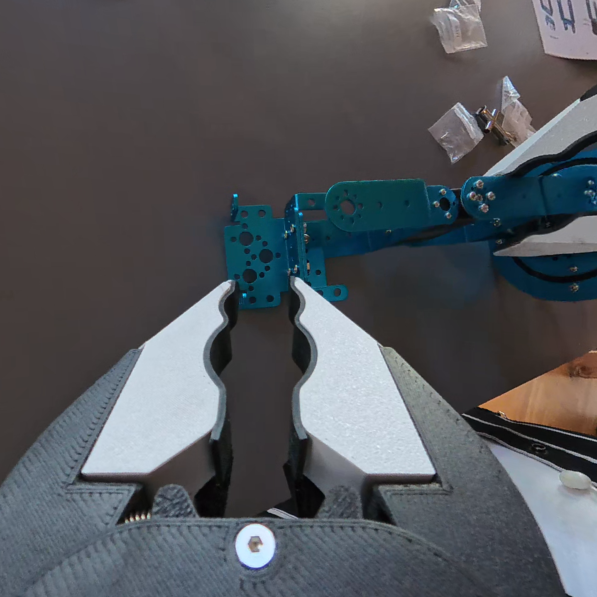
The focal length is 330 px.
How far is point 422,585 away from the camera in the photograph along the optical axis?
0.046 m

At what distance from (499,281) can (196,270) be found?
288 millimetres

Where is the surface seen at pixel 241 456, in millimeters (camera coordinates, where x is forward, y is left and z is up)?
(176, 33, -87)

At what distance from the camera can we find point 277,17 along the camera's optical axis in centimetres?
23.4

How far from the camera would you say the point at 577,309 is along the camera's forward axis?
0.412 meters

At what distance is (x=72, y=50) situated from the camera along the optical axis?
159mm

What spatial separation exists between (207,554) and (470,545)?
0.042 metres

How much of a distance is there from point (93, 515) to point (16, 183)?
15.3cm

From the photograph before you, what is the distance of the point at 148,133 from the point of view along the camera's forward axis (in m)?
0.175

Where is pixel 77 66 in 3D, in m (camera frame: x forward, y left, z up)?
(0.160, 0.110, 0.114)

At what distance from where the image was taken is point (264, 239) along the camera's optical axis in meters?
0.192

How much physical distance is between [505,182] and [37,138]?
25.1 centimetres

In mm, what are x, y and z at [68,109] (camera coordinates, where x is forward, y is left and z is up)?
(155, 112, 91)

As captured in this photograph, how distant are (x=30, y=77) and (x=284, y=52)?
0.155 meters

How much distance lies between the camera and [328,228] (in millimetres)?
199

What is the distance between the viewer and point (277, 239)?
19.5 cm

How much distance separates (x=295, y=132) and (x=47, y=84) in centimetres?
13.9

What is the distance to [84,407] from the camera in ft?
0.235
